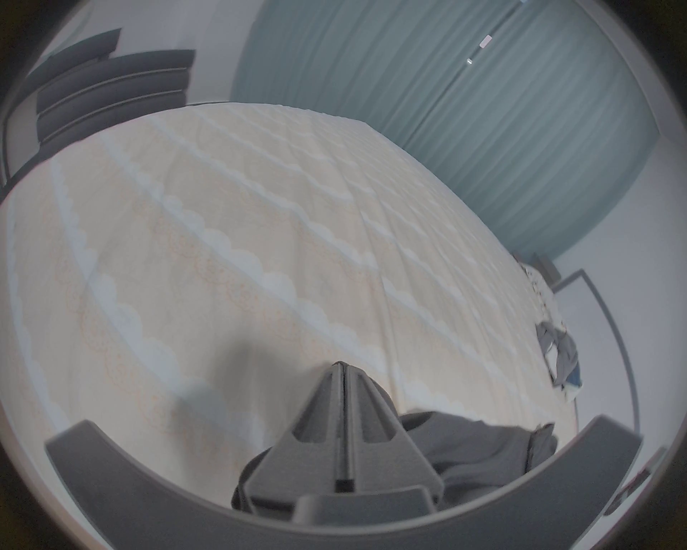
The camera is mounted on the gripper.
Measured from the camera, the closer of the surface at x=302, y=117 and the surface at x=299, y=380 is the surface at x=299, y=380.
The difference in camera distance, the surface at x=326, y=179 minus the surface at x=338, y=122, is -0.329 m.
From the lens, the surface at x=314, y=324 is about 0.119 m away.
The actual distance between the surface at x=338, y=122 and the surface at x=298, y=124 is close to 0.316 m.
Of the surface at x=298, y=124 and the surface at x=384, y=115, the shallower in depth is the surface at x=298, y=124.
